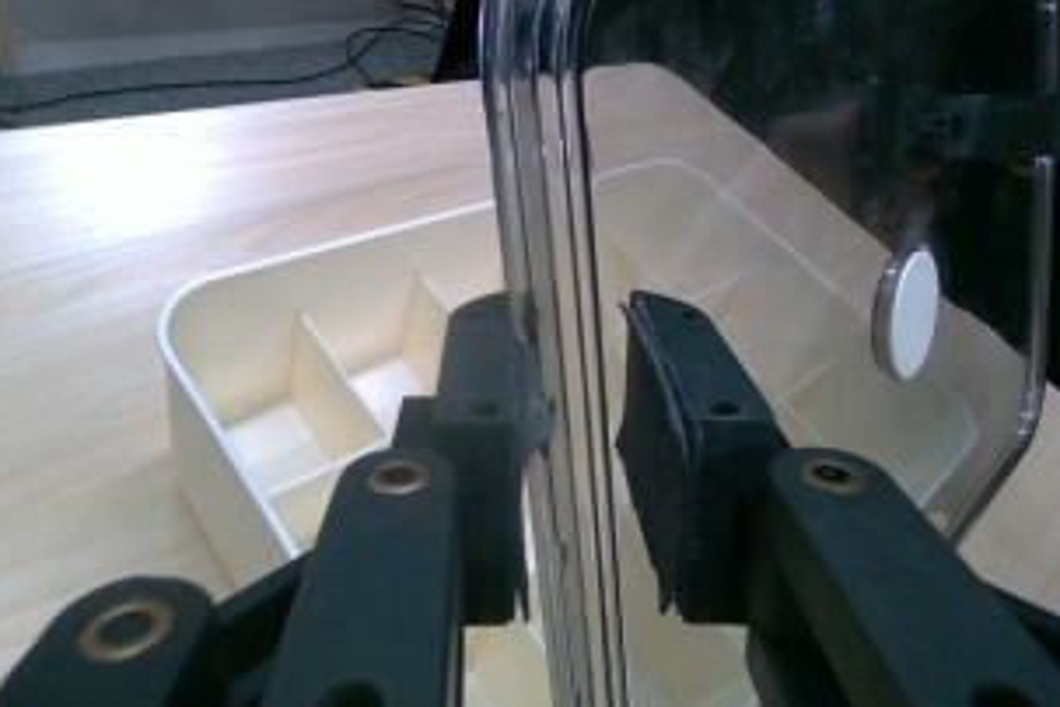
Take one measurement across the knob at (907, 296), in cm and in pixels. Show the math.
Actual size ≈ 5.0 cm
Opposite edges: (895, 376), (917, 241)
Size in pixels = sqrt((917 - 895)^2 + (376 - 241)^2) = 137 px
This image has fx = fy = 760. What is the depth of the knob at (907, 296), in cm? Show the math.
Distance = focal length * actual size / size in pixels = 760 * 5.0 / 137 = 27.7 cm
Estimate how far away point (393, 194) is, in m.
0.433
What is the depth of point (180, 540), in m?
0.263
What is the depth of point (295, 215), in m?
0.395
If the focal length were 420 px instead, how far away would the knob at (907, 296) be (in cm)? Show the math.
Distance = focal length * actual size / size in pixels = 420 * 5.0 / 137 = 15.3 cm
